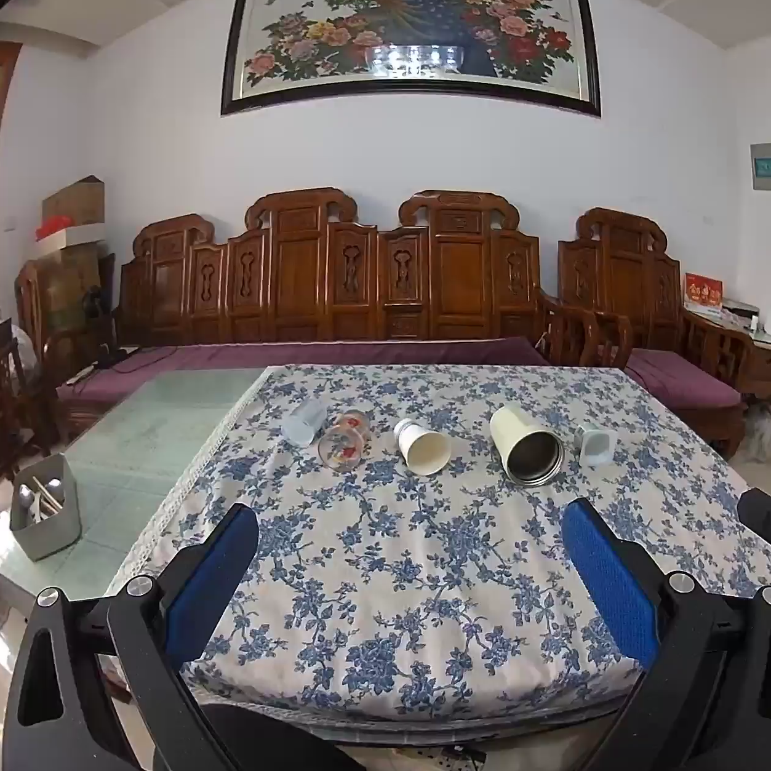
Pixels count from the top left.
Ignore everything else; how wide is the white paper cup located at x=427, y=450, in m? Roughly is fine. 0.09m
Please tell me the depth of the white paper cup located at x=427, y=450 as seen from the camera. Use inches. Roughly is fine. 22in
